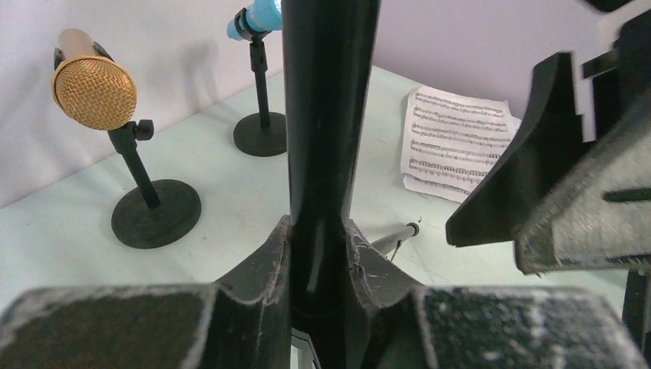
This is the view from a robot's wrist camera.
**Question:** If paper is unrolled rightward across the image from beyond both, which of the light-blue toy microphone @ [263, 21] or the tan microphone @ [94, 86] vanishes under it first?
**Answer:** the tan microphone

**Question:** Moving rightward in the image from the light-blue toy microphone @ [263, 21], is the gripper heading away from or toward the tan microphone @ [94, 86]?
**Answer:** away from

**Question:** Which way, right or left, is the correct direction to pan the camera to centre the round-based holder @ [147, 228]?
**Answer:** left

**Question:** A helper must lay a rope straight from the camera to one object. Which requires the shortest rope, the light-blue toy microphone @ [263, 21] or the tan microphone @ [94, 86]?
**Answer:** the tan microphone

